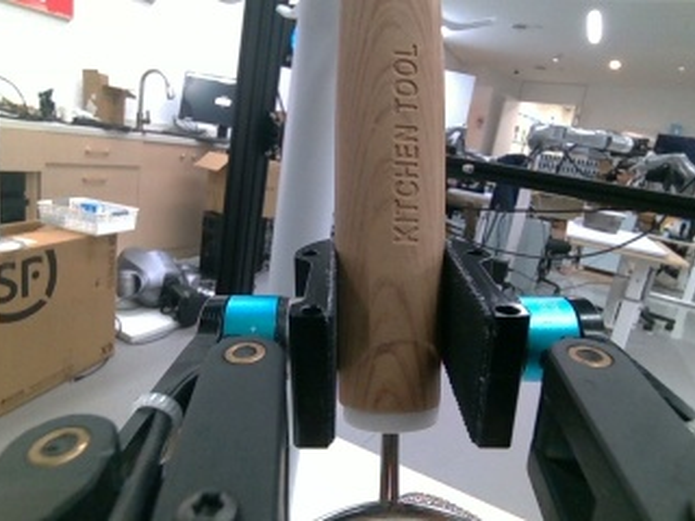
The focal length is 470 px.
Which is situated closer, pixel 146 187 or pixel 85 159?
pixel 85 159

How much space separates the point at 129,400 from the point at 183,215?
1696 millimetres

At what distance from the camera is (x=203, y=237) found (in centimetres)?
302.1

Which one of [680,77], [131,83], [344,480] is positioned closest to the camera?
[344,480]

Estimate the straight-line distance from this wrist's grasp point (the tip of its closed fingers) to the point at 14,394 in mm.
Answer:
1761

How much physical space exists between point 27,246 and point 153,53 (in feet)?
7.479

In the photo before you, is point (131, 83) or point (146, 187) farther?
point (131, 83)

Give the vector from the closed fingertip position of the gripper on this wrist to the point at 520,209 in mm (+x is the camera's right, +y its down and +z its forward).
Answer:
(1166, -355, 3104)

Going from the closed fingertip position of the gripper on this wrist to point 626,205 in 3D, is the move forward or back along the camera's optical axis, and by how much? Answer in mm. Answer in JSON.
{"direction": "forward", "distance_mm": 745}

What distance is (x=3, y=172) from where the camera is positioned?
7.006 ft

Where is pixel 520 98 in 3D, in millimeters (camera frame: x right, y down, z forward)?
(1880, -1764, 5137)

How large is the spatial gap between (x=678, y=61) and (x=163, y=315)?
5.313 m

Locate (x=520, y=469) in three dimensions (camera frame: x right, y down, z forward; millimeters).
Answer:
(586, 712, 1598)

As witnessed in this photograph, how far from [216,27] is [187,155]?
1254mm

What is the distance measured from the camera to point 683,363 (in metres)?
3.272

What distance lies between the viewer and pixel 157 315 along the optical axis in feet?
7.333

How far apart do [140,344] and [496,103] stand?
455.6 centimetres

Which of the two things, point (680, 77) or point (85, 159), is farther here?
point (680, 77)

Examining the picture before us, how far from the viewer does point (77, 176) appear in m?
2.443

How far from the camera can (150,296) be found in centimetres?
226.2

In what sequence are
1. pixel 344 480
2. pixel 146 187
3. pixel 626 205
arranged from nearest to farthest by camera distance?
pixel 344 480 < pixel 626 205 < pixel 146 187

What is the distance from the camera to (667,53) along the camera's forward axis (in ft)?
15.330

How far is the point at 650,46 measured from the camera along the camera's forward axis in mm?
4700

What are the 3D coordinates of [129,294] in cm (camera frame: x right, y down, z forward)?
(-104.7, 16.2, 224.6)

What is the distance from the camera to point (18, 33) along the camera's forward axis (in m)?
2.500

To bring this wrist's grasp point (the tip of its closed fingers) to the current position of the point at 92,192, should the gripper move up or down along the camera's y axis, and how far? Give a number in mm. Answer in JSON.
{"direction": "up", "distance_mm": 379}

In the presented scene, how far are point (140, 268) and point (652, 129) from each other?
200.07 inches
